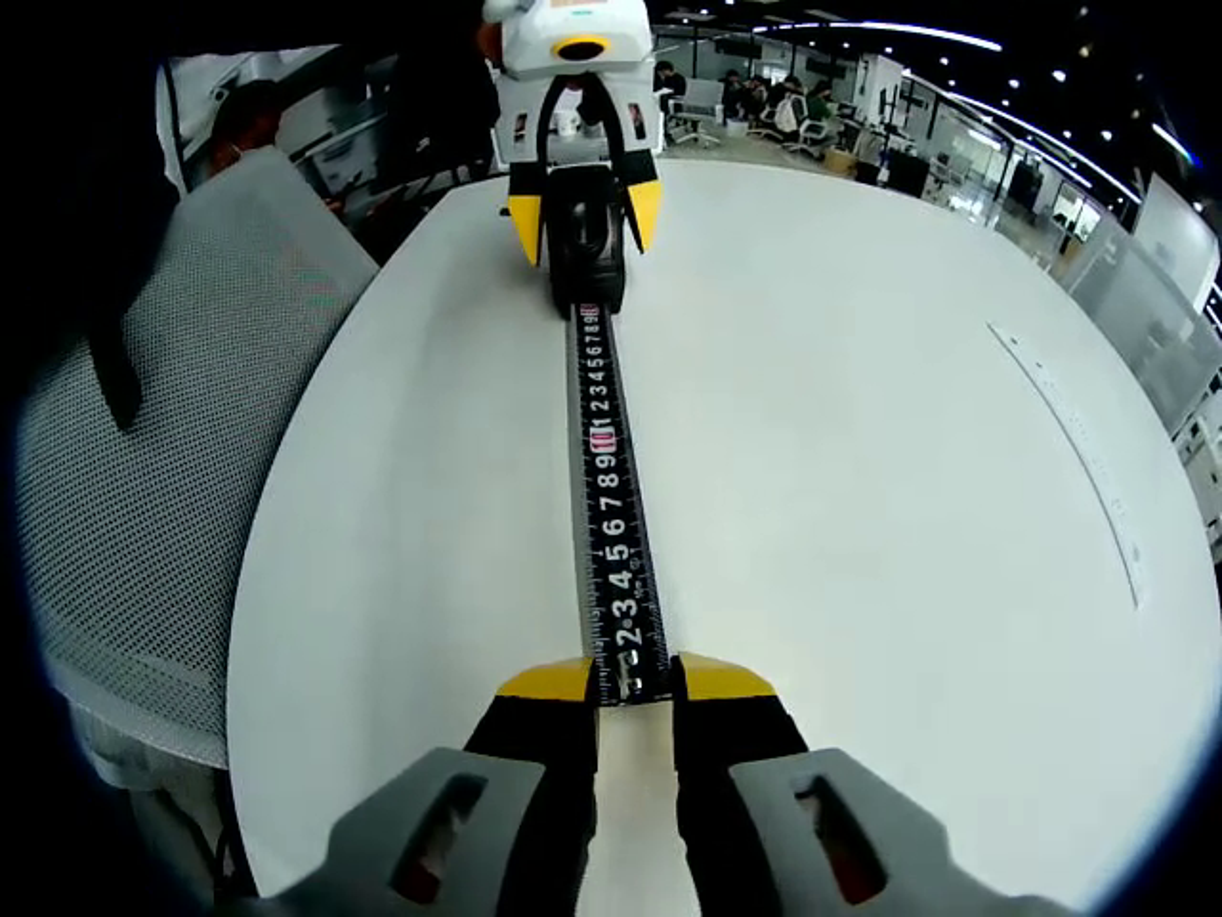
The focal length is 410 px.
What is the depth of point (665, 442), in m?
0.182
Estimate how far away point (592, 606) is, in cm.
12.5
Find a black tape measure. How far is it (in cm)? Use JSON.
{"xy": [625, 635], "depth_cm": 11.9}
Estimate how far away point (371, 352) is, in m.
0.235
